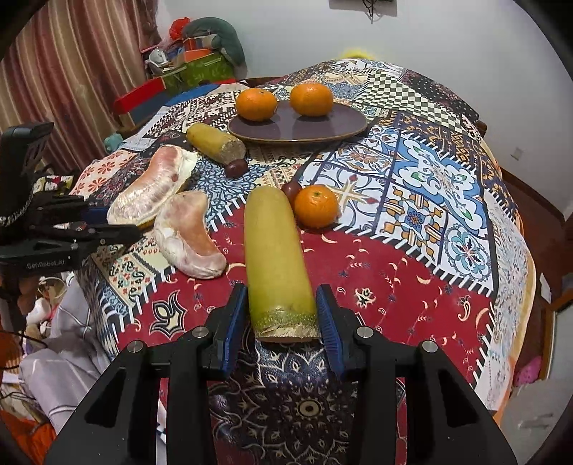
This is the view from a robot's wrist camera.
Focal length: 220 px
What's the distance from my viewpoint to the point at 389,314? Somewhere near 122 millimeters.
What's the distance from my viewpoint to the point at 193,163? Somewhere near 210 millimeters.
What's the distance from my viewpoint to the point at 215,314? Somewhere near 90 millimeters.
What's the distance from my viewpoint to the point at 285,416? Somewhere near 92 millimeters.
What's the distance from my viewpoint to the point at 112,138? Somewhere near 1198 millimeters.
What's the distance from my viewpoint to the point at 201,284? Somewhere near 139 millimeters.
